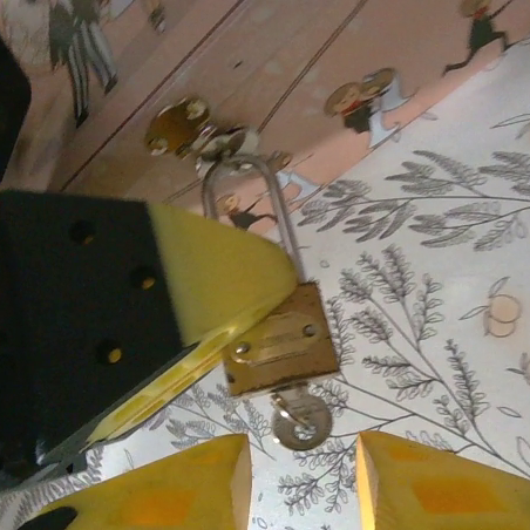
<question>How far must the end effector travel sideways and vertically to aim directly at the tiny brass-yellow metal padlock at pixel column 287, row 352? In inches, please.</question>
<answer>0.1 in to the left, 0.2 in up</answer>
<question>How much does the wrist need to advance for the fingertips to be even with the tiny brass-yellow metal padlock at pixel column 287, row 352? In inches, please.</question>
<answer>1.2 in</answer>
